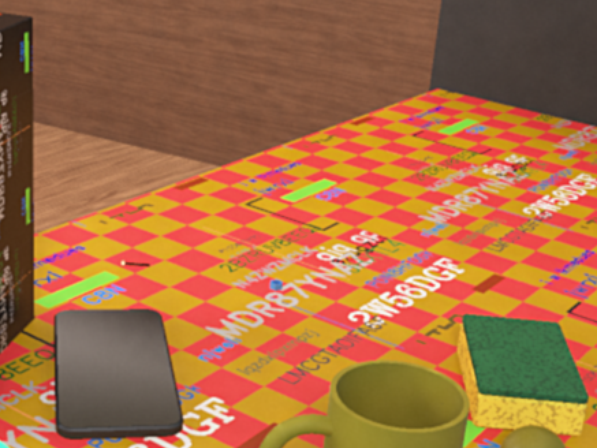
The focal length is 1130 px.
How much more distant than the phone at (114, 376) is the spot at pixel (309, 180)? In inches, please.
15.9in
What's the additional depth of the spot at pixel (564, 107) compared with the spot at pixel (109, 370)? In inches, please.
26.9in
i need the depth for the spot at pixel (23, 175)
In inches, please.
29.3in
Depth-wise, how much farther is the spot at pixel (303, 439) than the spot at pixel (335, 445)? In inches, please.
4.9in
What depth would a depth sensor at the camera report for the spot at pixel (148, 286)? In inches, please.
34.2in
